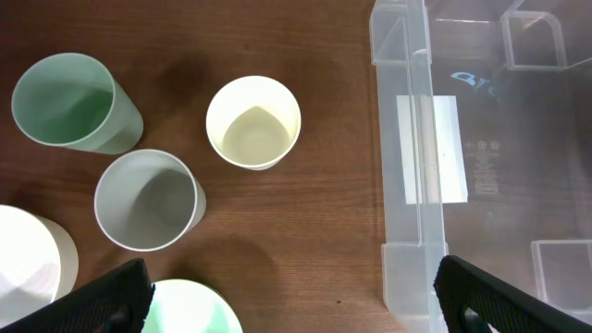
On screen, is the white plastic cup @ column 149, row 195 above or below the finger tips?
above
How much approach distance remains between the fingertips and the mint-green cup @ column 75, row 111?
around 21.3 cm
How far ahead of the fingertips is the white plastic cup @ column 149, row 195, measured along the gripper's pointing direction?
around 18.4 cm
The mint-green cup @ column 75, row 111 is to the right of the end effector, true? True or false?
false
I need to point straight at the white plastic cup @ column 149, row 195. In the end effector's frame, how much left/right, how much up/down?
left: 14.6 cm / down: 8.4 cm
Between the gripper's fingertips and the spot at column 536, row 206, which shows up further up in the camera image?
the spot at column 536, row 206
